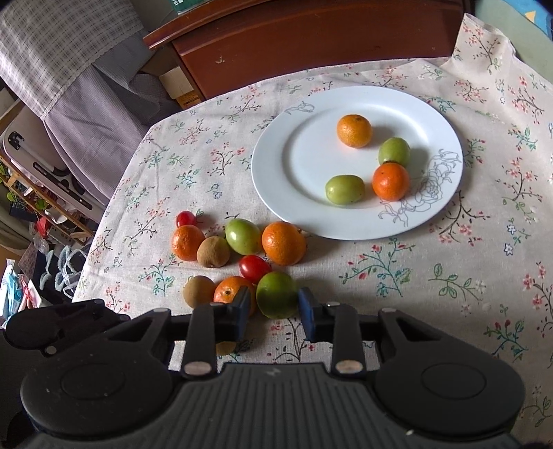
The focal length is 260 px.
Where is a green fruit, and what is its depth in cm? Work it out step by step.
Position in the image: (277, 292)
Opposite edges: (277, 271), (277, 318)
Size in the image = 318 - 271 = 47 px
Real size ≈ 2.8 cm
Depth = focal length × real size / size in the image = 260 × 2.8 / 47 = 15.5 cm
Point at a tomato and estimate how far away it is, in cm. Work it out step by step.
Position in the image: (252, 265)
Opposite edges: (243, 277), (262, 259)
Size in the image = √((262 - 243)² + (277 - 259)²) = 26 px
Real size ≈ 2.0 cm
Depth = focal length × real size / size in the image = 260 × 2.0 / 26 = 20.0 cm
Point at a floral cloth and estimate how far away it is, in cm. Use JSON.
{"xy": [473, 271], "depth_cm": 13.9}
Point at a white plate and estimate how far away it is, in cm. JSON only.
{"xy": [298, 152], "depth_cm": 24.9}
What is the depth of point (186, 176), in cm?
30.7
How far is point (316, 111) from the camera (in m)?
0.267
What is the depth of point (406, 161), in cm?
18.4
